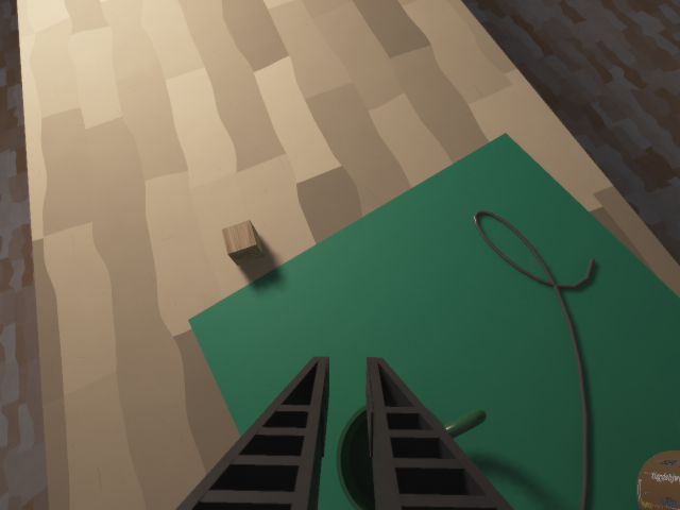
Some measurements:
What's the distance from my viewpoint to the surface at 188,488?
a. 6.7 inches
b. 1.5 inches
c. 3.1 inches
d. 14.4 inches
d.
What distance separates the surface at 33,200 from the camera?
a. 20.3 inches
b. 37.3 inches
a.
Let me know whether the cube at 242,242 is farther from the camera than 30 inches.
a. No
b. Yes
a.
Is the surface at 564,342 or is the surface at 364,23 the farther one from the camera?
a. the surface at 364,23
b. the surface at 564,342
a.
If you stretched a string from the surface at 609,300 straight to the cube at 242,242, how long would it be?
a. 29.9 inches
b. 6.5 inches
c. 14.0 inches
c.
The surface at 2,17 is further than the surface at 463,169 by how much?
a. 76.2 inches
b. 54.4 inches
b.
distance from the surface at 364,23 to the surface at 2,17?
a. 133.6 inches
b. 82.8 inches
b.
